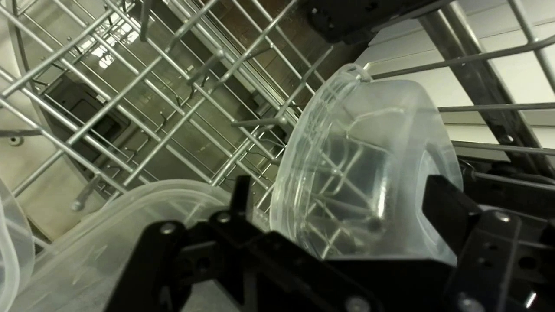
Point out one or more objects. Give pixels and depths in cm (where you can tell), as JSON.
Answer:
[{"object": "clear container", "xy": [368, 168]}, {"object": "cloudy dish", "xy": [100, 255], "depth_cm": 16.8}]

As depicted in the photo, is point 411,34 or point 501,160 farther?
point 411,34

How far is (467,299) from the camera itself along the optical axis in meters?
0.071

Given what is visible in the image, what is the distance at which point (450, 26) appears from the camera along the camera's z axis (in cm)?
20.2

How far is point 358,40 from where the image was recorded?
0.819 ft

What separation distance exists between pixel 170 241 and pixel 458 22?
207 millimetres

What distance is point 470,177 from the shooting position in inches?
11.92

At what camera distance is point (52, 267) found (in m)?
0.164

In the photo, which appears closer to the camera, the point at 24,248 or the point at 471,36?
the point at 24,248

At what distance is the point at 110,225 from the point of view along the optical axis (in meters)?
0.175

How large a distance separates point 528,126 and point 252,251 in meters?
0.240

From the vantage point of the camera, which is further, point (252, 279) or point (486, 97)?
point (486, 97)

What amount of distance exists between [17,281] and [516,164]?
343 millimetres

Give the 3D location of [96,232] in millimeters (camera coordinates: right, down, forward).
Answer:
(-100, 41, 172)

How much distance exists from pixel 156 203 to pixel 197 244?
87 mm

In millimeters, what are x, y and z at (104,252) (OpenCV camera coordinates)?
(-93, 51, 169)

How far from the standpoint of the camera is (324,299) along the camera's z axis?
7.1 centimetres

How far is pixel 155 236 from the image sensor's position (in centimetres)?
10.3
